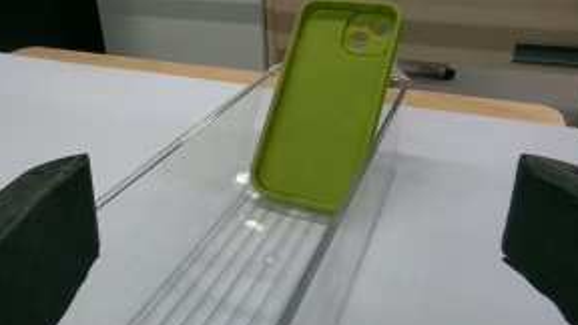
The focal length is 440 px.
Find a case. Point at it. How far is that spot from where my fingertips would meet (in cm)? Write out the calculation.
Where the fingertips would meet: pixel (294, 167), depth ≈ 11.2 cm
Case: pixel (328, 103), depth ≈ 30.2 cm
Forward = object depth - fingertip depth = 30.2 - 11.2 = 19.0 cm
Right of the fingertips ≈ 3.8 cm
Down from the fingertips ≈ -3.3 cm
Total distance = √(forward² + right² + down²) = √(19.0² + 3.8² + (-3.3)²) = 19.7 cm
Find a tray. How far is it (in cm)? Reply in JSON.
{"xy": [237, 293], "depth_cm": 22.8}
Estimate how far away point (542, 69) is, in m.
1.278
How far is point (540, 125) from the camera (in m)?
0.374
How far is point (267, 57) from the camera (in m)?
1.634
